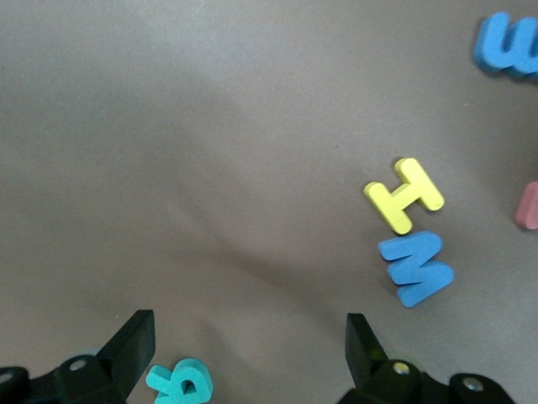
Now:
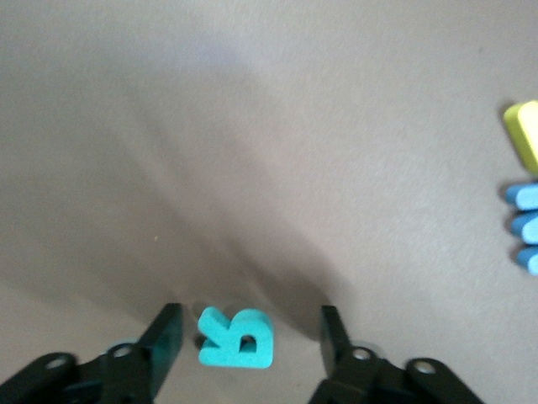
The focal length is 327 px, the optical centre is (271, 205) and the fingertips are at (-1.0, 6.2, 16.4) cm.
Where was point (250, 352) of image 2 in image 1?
[193, 393]
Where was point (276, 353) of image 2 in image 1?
[215, 389]
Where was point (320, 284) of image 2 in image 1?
[246, 332]
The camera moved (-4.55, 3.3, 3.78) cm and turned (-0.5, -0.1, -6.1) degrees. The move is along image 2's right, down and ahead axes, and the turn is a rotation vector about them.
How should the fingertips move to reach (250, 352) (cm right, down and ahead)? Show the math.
Match in image 1: (193, 393)
Lens distortion: small
Corrected for the turn = (193, 393) rotated by (0.5, 0.1, 6.1) degrees = (175, 380)
Parallax in x = 175 - 250 = -75 px
Pixels from centre = 175 - 271 = -96 px
Depth = (focal length * move right - pixels from centre * move ahead) / parallax = (327 * (-4.55) - (-96) * 3.78) / (-75) = (-1487.85 - (-362.88)) / (-75) = -1124.97 / (-75) = 15.0 cm
Right of the camera = (x - centre x) * depth / focal length = (250 - 271) * 15.0 / 327 = -1.0 cm
Down from the camera = (y - centre y) * depth / focal length = (352 - 205) * 15.0 / 327 = 6.7 cm
From the fingertips = (right, down, depth) - fingertips = (-1.0, 6.7, 15.0) - (-1.0, 6.2, 16.4) = (0.0, 0.5, -1.4) cm
Between the fingers? yes
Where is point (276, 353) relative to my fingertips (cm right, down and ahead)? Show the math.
Match in image 1: (215, 389)
Lens distortion: small
Corrected for the turn = (215, 389) rotated by (0.5, 0.1, 6.1) degrees = (197, 378)
Parallax in x = 197 - 276 = -79 px
Pixels from centre = 197 - 271 = -74 px
Depth = (focal length * move right - pixels from centre * move ahead) / parallax = (327 * (-4.55) - (-74) * 3.78) / (-79) = (-1487.85 - (-279.72)) / (-79) = -1208.13 / (-79) = 15.3 cm
Right of the camera = (x - centre x) * depth / focal length = (276 - 271) * 15.3 / 327 = 0.2 cm
Down from the camera = (y - centre y) * depth / focal length = (353 - 205) * 15.3 / 327 = 6.9 cm
From the fingertips = (right, down, depth) - fingertips = (0.2, 6.9, 15.3) - (-1.0, 6.2, 16.4) = (1.2, 0.7, -1.1) cm
Between the fingers? yes
